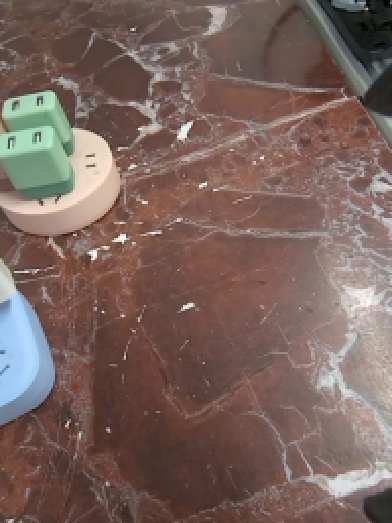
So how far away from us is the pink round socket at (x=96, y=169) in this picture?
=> 0.332 m
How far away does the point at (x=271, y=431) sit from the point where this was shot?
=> 0.233 m
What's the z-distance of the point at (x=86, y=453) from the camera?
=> 0.232 m
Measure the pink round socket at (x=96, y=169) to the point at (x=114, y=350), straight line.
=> 0.153 m
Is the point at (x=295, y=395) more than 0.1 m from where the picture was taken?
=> yep
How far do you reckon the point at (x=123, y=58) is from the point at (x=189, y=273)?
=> 0.306 m
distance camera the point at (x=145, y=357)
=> 0.265 m
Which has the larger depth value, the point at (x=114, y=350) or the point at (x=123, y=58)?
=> the point at (x=123, y=58)
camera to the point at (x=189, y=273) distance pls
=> 0.301 m
